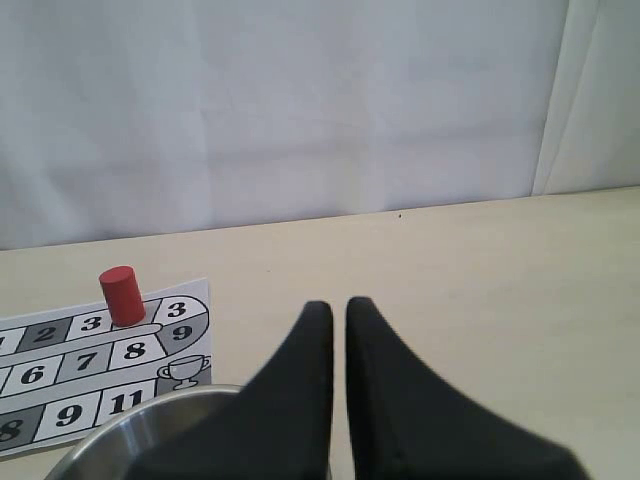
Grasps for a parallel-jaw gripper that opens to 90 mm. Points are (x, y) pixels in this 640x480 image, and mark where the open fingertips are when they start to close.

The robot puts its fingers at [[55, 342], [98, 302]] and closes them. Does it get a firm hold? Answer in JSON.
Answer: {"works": false, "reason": "finger_hits_object"}

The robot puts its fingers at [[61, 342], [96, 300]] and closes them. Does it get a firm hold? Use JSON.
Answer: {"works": false, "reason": "slips"}

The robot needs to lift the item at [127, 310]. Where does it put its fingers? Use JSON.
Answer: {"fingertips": [[95, 307], [150, 290]]}

